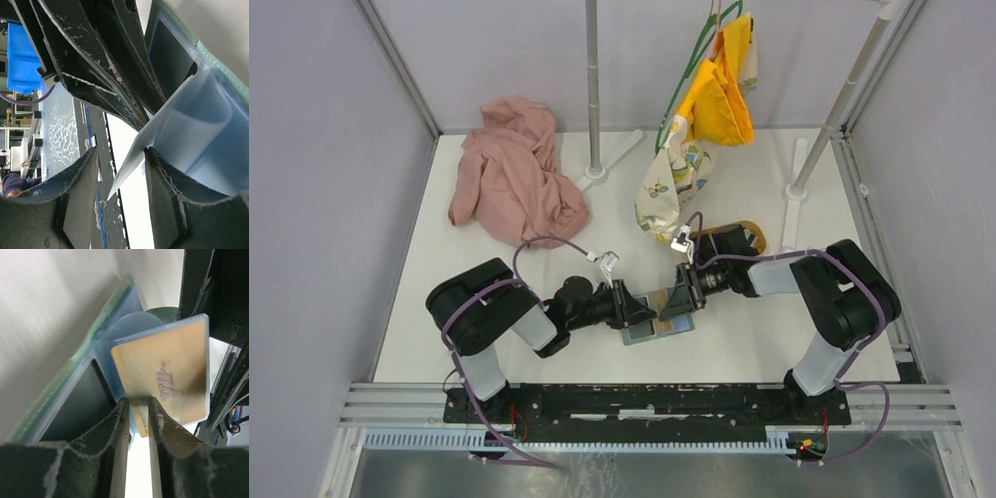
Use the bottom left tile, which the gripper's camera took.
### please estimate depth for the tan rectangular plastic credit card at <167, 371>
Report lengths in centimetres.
Maybe 13.8 centimetres.

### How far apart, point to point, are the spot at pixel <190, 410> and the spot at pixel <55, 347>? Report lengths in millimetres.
approx 99 millimetres

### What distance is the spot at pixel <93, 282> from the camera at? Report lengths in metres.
Maybe 0.165 metres.

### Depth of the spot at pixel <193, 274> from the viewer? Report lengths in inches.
5.3 inches, roughly.

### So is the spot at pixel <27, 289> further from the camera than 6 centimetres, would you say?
yes

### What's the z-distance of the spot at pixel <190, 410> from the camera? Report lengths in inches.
Depth: 6.2 inches.

